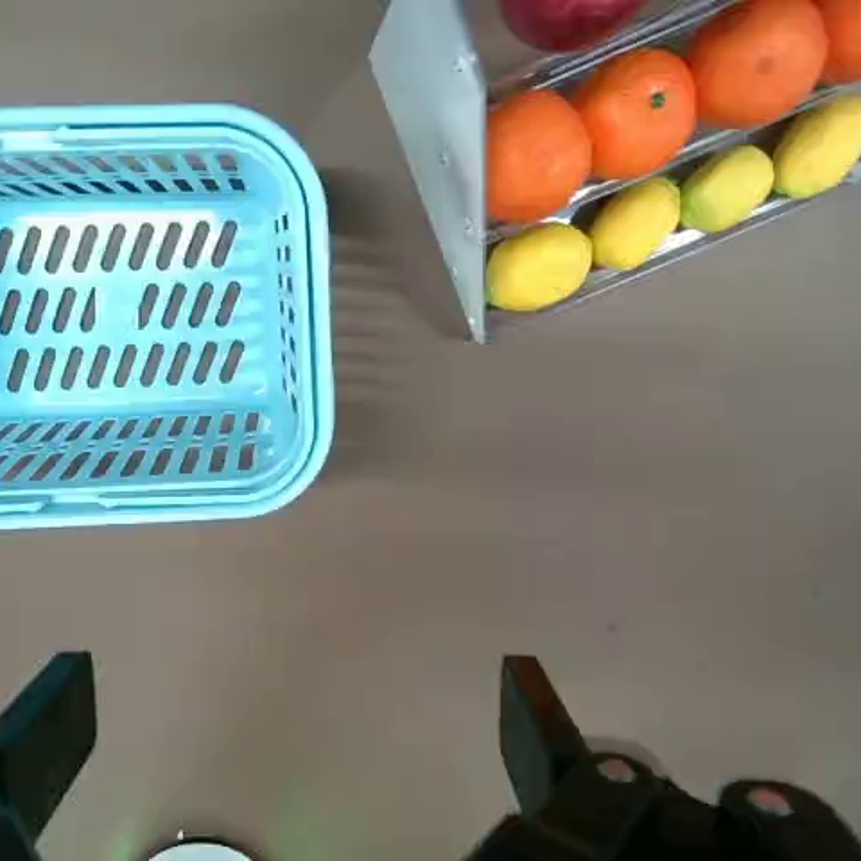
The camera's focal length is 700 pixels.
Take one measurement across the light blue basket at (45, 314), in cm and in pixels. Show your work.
Physical size ≈ 23.2 cm
Edges: (40, 108), (50, 524)
Size in the image = sqrt((50 - 40)^2 + (524 - 108)^2) = 416 px
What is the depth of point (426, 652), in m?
0.658
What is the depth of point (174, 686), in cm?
65.0
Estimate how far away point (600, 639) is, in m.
0.668
